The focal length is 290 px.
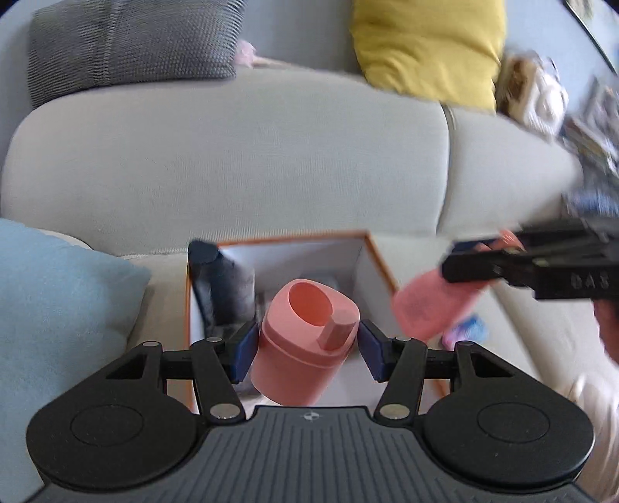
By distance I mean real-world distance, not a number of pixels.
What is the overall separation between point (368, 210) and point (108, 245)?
48.1 cm

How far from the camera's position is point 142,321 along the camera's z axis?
33.4cm

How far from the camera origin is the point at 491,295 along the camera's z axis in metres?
0.452

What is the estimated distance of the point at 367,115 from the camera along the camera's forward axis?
17.22 inches

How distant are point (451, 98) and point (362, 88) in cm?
21.7

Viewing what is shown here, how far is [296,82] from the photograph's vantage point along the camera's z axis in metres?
0.391

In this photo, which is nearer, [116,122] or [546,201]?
[116,122]

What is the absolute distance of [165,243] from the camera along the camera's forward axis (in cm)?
44.7

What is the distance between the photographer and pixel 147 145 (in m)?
0.366

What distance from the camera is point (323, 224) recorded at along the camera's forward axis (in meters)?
0.509

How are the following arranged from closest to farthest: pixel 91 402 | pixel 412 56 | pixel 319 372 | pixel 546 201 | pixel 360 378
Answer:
pixel 91 402
pixel 319 372
pixel 360 378
pixel 412 56
pixel 546 201

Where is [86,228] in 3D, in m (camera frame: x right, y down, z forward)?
(-0.395, -0.055, 0.387)

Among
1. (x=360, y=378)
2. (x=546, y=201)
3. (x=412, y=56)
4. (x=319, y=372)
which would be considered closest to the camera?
(x=319, y=372)

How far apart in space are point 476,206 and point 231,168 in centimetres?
53.4

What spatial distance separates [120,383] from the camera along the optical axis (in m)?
0.062

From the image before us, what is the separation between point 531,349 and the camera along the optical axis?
0.368 meters

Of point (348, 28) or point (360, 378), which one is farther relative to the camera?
point (348, 28)

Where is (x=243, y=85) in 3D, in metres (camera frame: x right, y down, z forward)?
(-0.105, -0.266, 0.372)

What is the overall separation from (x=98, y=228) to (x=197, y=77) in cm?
30.3

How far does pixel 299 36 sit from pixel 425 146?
38.0 centimetres

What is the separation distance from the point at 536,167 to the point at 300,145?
2.284 feet

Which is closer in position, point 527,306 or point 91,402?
point 91,402

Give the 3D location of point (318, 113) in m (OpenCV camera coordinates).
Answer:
(0.009, -0.232, 0.416)
